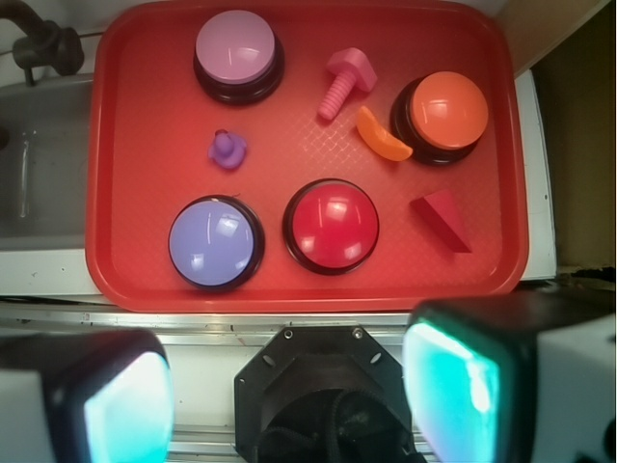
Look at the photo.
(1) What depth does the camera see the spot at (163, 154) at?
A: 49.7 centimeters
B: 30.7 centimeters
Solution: B
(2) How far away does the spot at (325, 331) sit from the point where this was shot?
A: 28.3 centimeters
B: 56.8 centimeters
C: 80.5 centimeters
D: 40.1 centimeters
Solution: A
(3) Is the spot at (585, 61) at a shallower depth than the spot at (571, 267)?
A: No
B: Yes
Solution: B
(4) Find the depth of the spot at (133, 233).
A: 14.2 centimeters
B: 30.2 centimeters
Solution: B
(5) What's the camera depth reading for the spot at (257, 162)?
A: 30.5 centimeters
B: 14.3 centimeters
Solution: A
